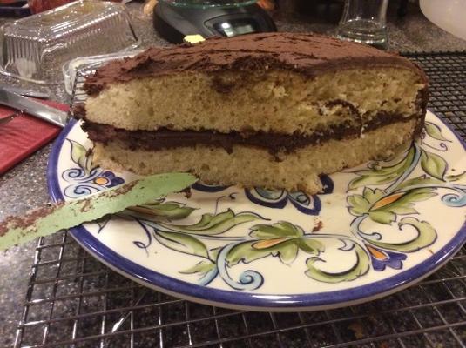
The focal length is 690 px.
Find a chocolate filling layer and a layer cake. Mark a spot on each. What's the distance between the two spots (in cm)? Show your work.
Chocolate filling layer: pixel (232, 137), depth ≈ 44.1 cm
Layer cake: pixel (255, 109), depth ≈ 43.1 cm
Offset in the image plane ≈ 2.2 cm
Depth offset = 44.1 - 43.1 = 1.0 cm
Distance = sqrt(offset in the image plane^2 + depth offset^2) = sqrt(2.2^2 + 1.0^2) = 2.4 cm
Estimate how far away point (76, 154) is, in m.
0.435
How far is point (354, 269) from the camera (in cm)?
35.0
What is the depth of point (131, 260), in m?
0.348
